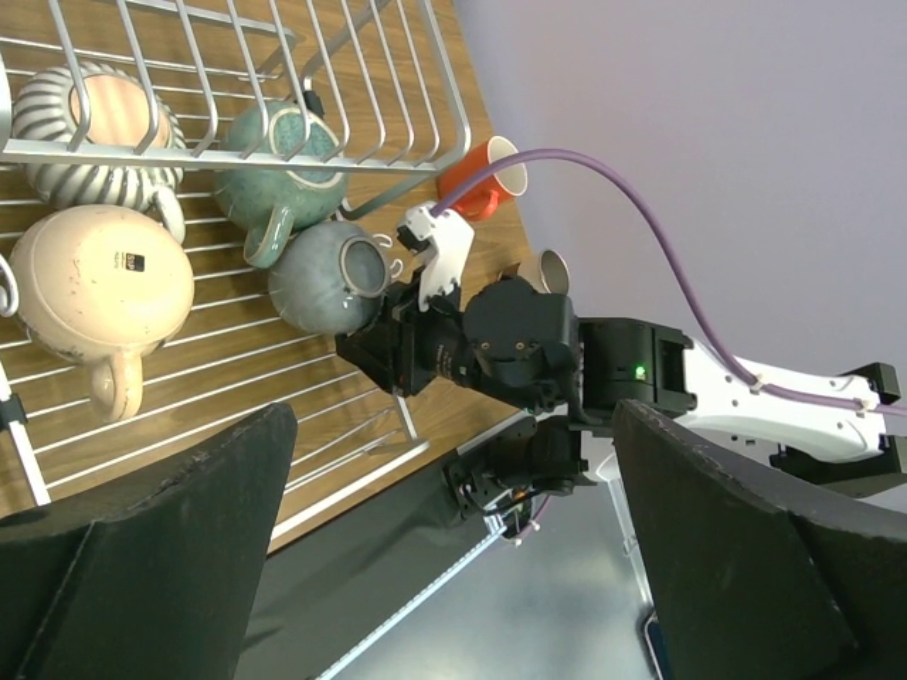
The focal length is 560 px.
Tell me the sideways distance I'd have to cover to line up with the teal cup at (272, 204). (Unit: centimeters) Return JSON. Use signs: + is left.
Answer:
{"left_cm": 14.7}
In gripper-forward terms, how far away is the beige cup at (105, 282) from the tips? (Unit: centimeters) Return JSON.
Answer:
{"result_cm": 15.2}
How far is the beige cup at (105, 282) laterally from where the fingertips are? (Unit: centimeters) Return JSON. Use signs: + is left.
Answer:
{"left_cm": 20.4}
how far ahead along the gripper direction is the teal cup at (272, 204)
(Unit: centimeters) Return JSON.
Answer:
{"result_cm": 29.0}
